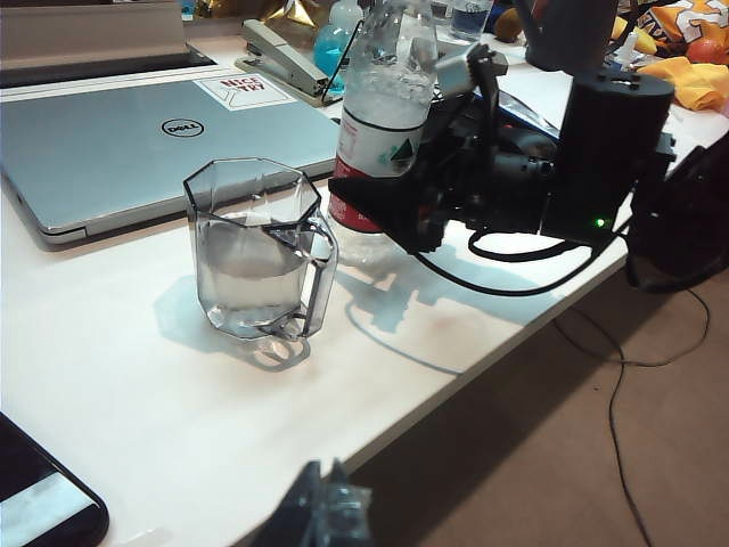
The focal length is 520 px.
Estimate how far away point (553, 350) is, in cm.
148.3
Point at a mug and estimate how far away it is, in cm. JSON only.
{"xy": [264, 245], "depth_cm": 29.9}
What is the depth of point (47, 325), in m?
0.339
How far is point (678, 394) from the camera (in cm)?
143.8
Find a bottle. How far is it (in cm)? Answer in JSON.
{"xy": [391, 74], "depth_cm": 33.5}
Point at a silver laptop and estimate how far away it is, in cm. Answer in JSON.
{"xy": [97, 162], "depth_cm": 45.4}
